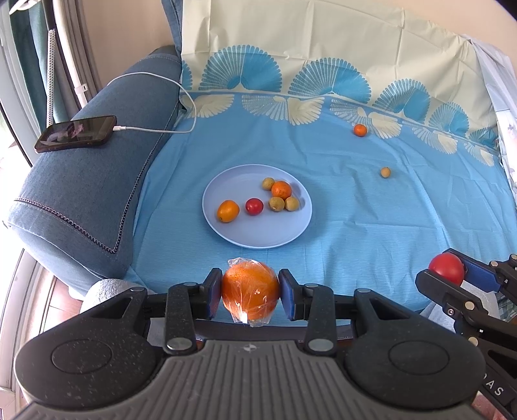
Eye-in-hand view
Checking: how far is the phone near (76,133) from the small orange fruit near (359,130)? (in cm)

It's about 68.5 centimetres.

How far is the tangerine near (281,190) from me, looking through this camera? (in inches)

It's 17.6 inches away.

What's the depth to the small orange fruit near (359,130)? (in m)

Looks like 0.607 metres.

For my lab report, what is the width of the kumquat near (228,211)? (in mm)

Just about 41 millimetres.

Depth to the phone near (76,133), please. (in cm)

The depth is 31.6 centimetres.

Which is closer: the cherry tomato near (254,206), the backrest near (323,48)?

That would be the cherry tomato.

